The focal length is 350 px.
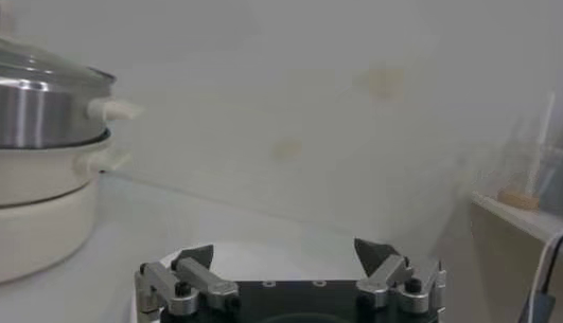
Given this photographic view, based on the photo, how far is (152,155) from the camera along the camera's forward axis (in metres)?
0.707

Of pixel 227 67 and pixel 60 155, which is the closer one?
pixel 60 155

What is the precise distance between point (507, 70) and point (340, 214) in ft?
1.434

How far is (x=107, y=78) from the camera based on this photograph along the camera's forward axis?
15.51 inches

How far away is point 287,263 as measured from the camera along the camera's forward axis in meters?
0.541

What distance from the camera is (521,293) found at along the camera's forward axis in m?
0.810

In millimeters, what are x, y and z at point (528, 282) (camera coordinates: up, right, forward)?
(-276, 562, 802)

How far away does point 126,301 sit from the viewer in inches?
14.79

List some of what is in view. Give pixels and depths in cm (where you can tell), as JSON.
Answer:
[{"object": "steel wall", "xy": [14, 105], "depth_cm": 29.7}, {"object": "glass cover", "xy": [24, 58]}]

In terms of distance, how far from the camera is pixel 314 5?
66.1 centimetres

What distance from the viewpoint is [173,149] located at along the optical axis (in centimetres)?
70.5

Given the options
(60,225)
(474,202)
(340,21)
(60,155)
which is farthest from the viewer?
(474,202)

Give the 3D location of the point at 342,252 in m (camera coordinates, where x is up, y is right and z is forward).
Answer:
(-0.168, 0.113, 0.646)

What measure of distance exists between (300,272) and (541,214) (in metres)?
0.502

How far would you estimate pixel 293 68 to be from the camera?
0.682 meters

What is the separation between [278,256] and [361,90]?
0.365 metres

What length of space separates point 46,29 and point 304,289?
0.770m

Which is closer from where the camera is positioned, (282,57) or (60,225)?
(60,225)
